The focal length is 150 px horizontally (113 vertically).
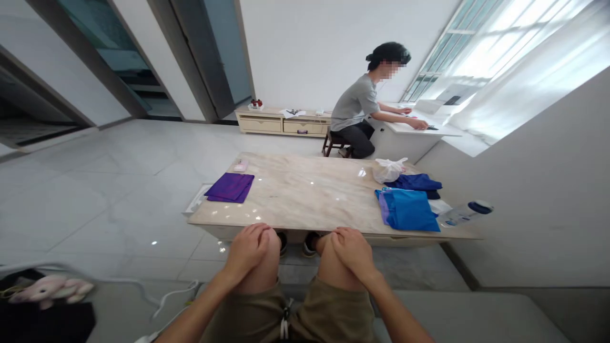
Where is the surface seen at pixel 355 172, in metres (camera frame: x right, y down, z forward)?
(0.367, 0.004, 1.029)

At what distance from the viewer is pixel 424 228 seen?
65.0cm

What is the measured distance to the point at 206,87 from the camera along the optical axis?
2.35 m

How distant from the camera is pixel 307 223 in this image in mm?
663

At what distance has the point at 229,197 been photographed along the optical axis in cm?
73.8

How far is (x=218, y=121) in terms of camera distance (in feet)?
9.68

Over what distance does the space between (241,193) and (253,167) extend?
0.28 meters

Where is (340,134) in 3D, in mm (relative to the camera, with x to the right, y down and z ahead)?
(377, -500, 1475)

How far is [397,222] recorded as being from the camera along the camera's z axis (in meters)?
0.67

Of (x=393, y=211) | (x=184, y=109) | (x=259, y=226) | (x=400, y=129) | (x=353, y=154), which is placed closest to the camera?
(x=259, y=226)

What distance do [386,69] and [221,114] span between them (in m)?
2.87

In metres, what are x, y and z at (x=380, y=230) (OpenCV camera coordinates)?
(0.345, 0.342, 0.659)

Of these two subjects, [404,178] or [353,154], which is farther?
[353,154]

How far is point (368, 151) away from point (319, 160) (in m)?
0.62

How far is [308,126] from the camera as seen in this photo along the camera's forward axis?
2.25 metres

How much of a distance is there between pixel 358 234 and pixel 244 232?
320 millimetres

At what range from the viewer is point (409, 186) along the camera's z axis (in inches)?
34.16

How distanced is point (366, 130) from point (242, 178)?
1353 millimetres

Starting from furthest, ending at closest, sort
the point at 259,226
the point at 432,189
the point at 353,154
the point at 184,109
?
the point at 184,109 → the point at 353,154 → the point at 432,189 → the point at 259,226

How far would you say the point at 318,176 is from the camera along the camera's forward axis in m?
0.95

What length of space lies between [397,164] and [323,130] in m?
1.54

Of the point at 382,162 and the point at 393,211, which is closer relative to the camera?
the point at 393,211

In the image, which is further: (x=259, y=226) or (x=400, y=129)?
(x=400, y=129)
